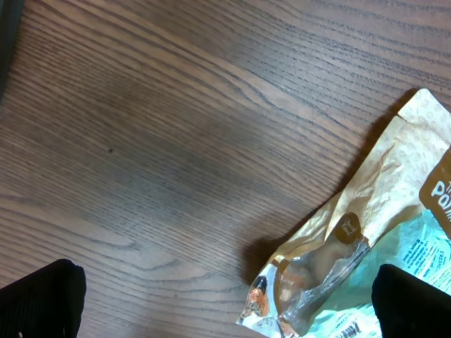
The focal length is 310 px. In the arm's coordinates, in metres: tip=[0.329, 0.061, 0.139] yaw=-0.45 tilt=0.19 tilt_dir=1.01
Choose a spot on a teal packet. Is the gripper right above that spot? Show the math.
Teal packet: at (415, 248)
Where the gripper would land: (220, 164)
Error right in the image ≈ 0.128 m
Error up in the image ≈ -0.042 m
Image right, in the arm's axes = (cos(yaw), sin(yaw)) = (cos(-0.45), sin(-0.45)) = (0.900, -0.435)
Image up, in the arm's axes = (-sin(yaw), cos(yaw)) = (0.435, 0.900)
Move = error right × image right + error up × image up = 0.128 × (0.900, -0.435) + (-0.042) × (0.435, 0.900) = (0.097, -0.093) m
Goal = tip + move = (0.329, 0.061) + (0.097, -0.093) = (0.426, -0.032) m
Distance to move = √(0.097² + (-0.093)²) = 0.134 m
Lined up (within 0.02 m)? 0.134 ≥ 0.02, so no
